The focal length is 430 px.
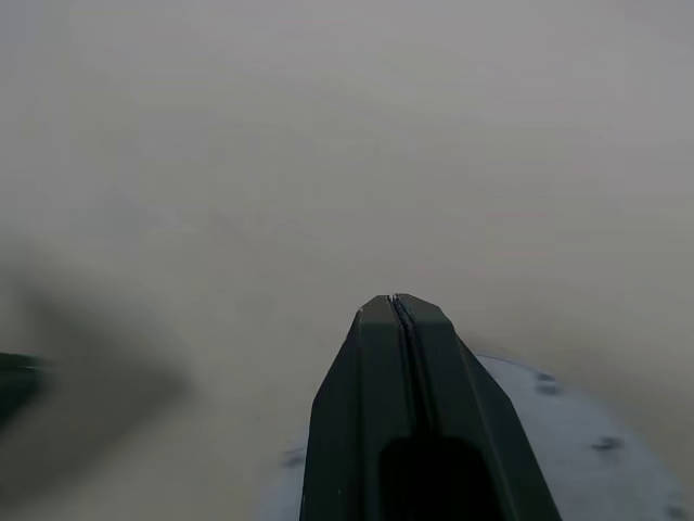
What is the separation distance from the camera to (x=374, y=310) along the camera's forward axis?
0.080 m

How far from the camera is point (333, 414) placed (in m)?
0.063

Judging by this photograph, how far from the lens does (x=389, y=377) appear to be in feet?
0.210

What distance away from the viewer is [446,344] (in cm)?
6.9

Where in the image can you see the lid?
(563, 457)

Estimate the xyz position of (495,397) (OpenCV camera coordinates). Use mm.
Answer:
(23, 21, 65)

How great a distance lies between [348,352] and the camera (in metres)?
0.073

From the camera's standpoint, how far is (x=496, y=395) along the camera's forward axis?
0.215ft

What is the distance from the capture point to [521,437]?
0.197 feet

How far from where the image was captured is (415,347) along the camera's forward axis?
69 millimetres

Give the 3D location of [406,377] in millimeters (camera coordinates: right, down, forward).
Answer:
(10, 18, 65)
